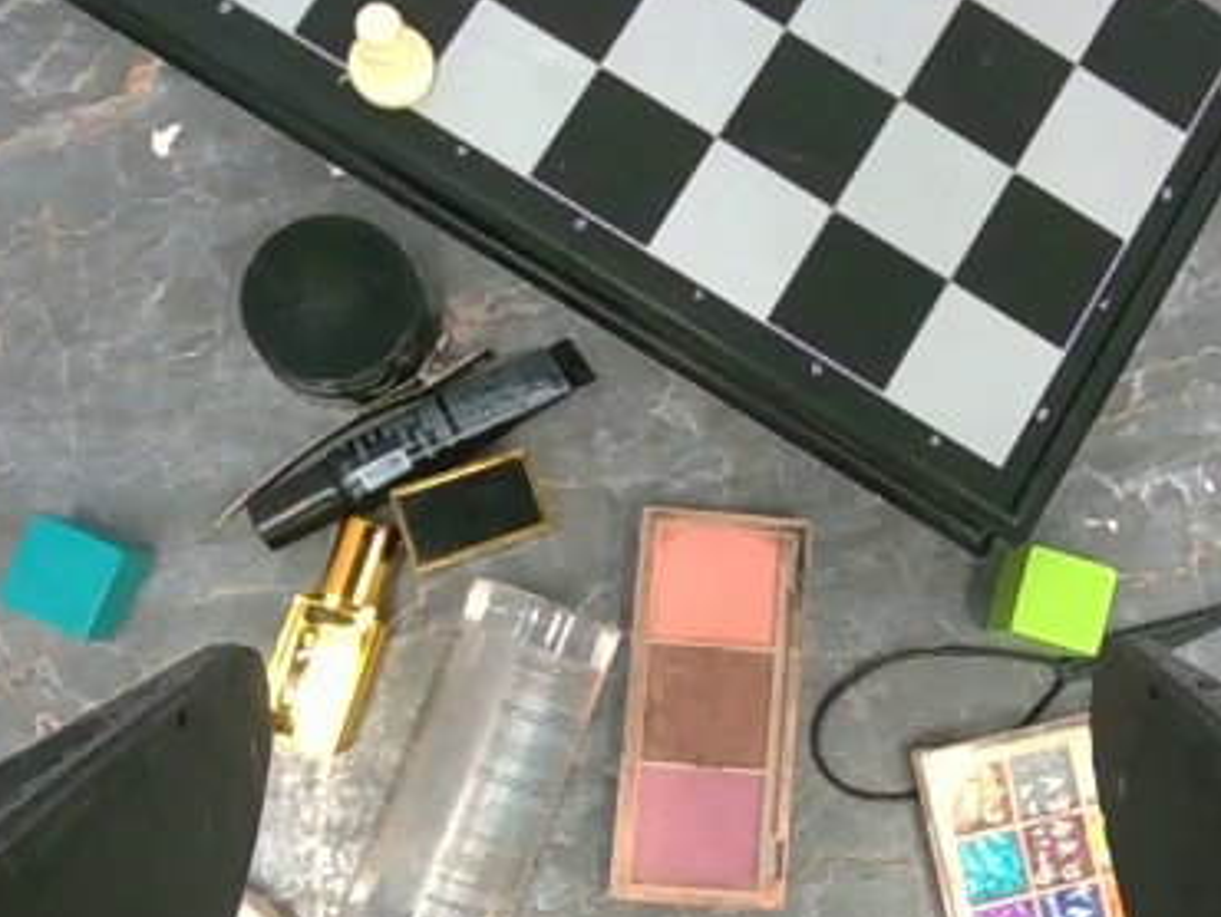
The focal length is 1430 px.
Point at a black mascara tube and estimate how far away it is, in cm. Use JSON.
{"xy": [430, 437], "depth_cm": 37.5}
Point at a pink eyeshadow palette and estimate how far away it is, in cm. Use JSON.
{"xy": [724, 562], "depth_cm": 39.2}
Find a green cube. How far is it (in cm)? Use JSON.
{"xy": [1054, 595], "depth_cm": 38.0}
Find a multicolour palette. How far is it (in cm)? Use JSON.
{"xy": [1034, 908], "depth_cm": 38.7}
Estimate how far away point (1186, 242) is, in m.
0.378
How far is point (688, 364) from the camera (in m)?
0.389
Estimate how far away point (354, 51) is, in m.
0.358
